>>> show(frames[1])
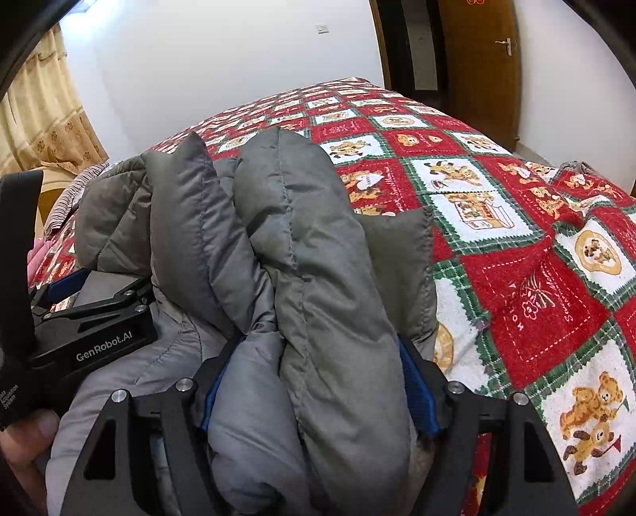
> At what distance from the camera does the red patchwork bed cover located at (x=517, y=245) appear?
132 mm
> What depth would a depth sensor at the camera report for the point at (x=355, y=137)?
297 mm
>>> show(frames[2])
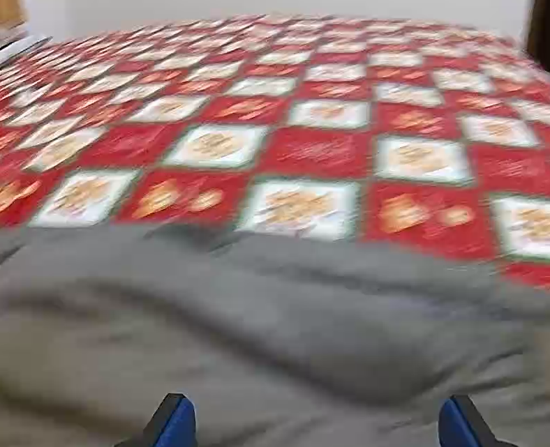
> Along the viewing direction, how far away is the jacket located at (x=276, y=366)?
128 mm
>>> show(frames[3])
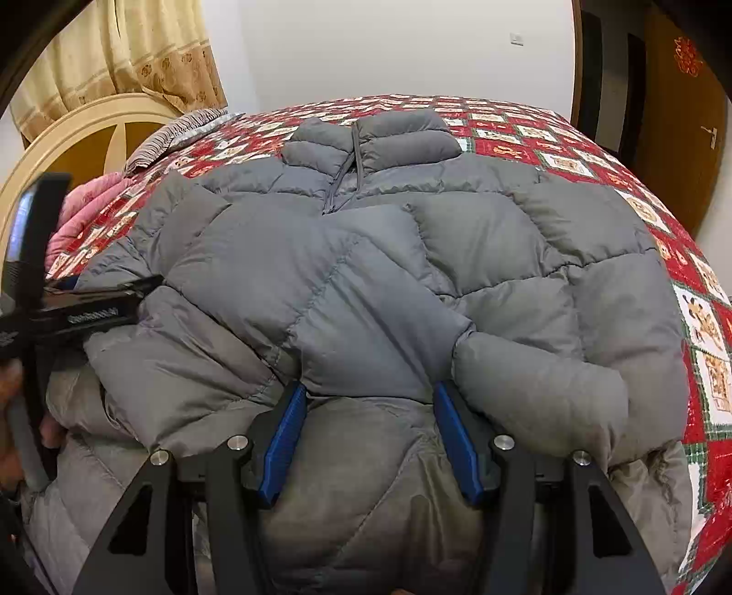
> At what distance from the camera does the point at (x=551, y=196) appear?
138 mm
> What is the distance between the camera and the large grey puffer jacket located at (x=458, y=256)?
124 mm
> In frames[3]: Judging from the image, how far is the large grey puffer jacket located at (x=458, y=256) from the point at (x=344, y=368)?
72 mm
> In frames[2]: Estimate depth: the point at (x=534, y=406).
127 mm
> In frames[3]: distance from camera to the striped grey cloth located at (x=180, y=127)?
900 mm
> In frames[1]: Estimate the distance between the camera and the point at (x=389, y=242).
115 mm
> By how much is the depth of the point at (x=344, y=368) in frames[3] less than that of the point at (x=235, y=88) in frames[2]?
460 mm
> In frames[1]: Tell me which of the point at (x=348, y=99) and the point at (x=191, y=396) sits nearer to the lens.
the point at (x=191, y=396)
